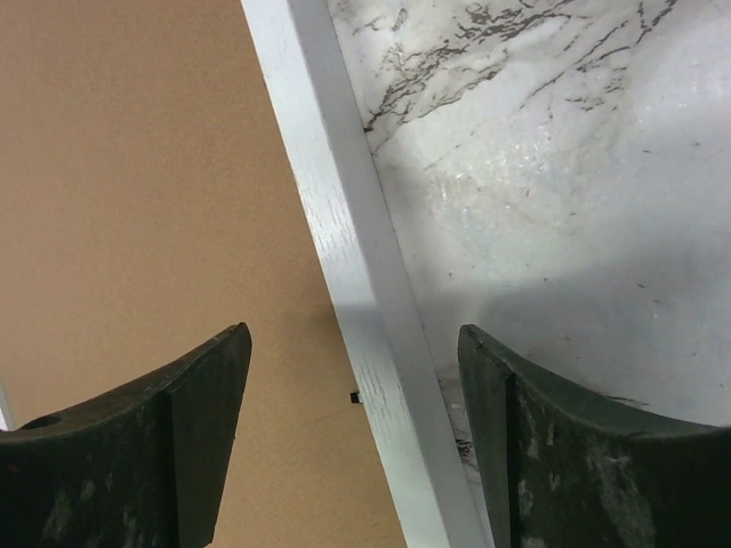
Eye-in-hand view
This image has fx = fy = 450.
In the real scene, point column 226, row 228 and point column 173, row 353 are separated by 3.3 inches, point to point.
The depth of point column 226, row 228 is 7.7 inches.
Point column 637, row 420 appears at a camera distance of 2.7 inches.
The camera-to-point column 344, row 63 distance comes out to 6.4 inches.
